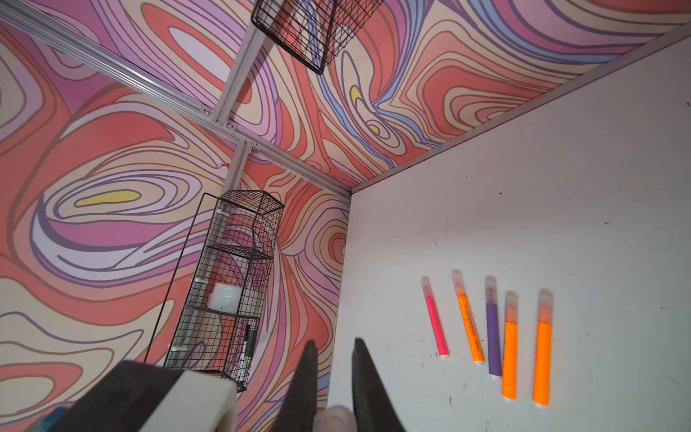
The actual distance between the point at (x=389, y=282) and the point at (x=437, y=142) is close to 348 mm.
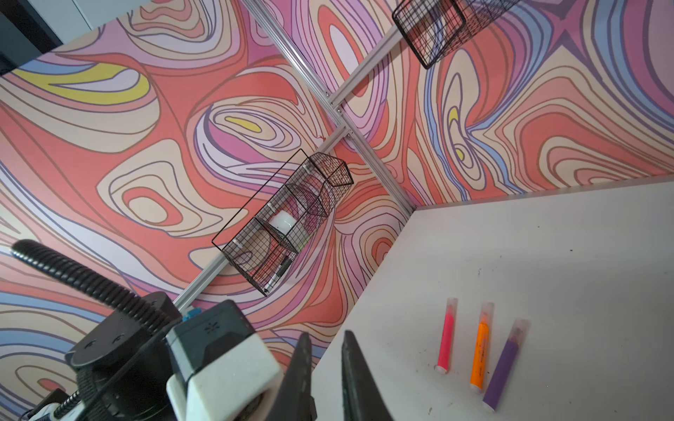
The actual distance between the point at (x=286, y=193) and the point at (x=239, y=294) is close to 290 mm.
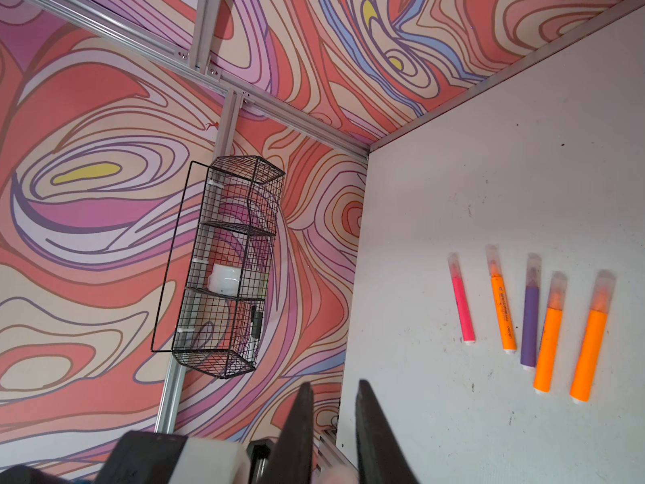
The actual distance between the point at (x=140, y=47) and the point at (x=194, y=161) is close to 228 mm.
